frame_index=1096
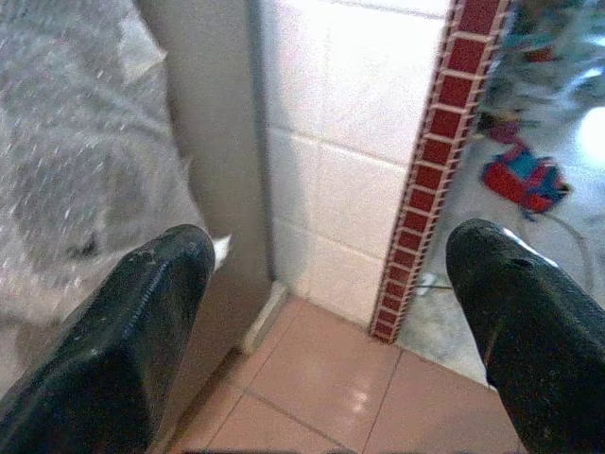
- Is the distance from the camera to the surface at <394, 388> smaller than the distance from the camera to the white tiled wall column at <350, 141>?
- No
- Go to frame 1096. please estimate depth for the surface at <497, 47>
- 48.6 cm
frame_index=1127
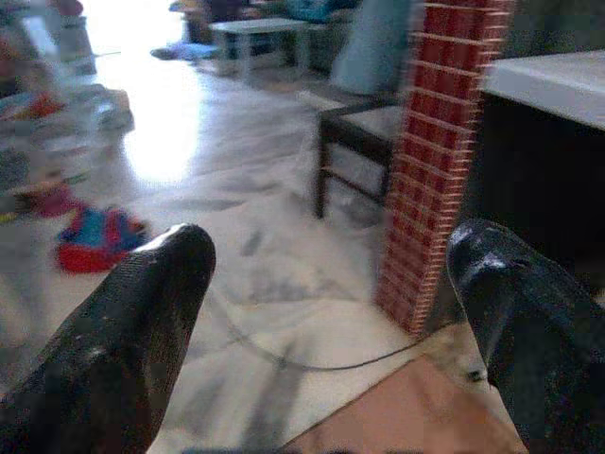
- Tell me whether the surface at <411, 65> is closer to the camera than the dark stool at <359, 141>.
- Yes
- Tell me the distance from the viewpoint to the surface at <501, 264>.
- 7.9 cm
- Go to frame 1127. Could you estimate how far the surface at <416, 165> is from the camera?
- 79.5 cm
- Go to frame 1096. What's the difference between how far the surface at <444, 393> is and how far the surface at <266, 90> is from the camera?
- 15.0 cm
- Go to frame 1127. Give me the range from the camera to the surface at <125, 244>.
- 119.6 cm
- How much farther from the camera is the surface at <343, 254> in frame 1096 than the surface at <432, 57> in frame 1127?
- 16.5 cm
